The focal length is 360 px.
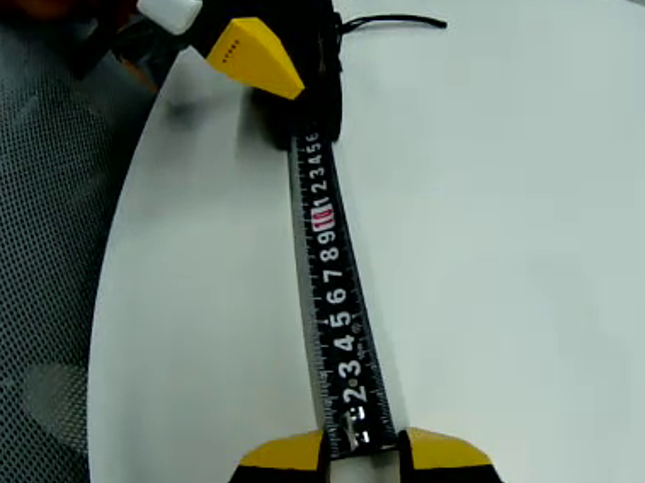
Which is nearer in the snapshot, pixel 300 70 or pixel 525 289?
pixel 525 289

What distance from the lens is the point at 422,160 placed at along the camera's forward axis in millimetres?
191

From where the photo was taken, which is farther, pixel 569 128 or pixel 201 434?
pixel 569 128

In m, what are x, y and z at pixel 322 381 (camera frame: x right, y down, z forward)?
(-0.001, 0.051, 0.124)

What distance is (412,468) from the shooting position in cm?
7.6

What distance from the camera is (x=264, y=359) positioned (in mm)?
144

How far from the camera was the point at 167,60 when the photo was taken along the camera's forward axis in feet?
3.88

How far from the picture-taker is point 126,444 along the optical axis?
0.13 meters

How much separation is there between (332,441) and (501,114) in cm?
21.4

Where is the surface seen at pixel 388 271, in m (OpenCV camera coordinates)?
(0.029, 0.013, 0.157)

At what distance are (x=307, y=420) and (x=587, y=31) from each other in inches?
19.00

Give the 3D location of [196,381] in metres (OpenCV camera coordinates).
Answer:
(-0.057, 0.060, 0.142)

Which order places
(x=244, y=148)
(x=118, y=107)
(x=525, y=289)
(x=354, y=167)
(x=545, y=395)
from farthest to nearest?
1. (x=118, y=107)
2. (x=244, y=148)
3. (x=354, y=167)
4. (x=525, y=289)
5. (x=545, y=395)

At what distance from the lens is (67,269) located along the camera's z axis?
0.19 m

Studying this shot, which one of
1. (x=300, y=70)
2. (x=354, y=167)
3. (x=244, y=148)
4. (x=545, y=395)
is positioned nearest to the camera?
(x=545, y=395)

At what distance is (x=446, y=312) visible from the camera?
14.3cm

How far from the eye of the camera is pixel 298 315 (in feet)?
0.50

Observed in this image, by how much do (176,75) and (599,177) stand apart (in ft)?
1.17

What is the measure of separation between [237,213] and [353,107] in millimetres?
103

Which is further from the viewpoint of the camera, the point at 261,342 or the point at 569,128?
the point at 569,128

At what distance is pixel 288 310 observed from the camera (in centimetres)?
15.4

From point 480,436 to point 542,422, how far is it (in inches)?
1.06

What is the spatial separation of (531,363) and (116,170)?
298 mm
